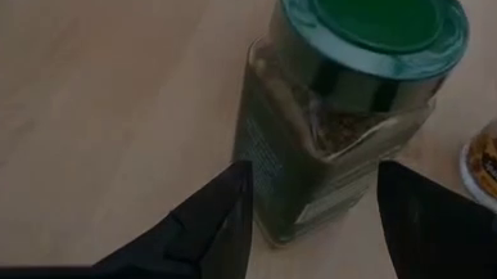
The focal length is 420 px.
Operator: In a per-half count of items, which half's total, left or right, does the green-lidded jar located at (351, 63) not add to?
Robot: Left.
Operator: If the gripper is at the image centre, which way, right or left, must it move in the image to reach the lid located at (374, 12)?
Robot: Right.
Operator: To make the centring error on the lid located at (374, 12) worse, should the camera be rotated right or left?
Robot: Left.
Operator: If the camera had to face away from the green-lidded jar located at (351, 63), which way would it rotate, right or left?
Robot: Left.
